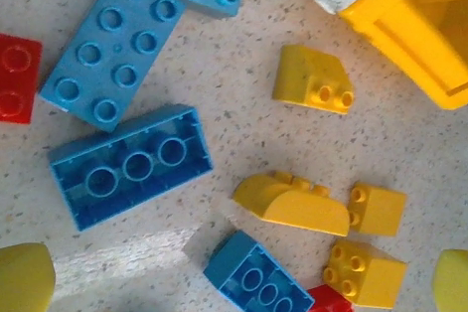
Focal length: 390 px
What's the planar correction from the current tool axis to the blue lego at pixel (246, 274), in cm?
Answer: Go 0.3 cm to the right and 9.5 cm down.
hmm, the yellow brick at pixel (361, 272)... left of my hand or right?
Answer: I'd say right.
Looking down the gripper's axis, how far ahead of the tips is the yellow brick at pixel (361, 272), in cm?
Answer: Roughly 10.6 cm ahead of the tips.
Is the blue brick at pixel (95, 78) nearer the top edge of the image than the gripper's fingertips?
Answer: Yes.
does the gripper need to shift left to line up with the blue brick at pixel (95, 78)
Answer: yes
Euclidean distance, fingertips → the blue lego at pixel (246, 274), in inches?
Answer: Close to 5.0 in.
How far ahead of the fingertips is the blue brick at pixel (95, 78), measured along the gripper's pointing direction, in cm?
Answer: Looks like 7.6 cm.
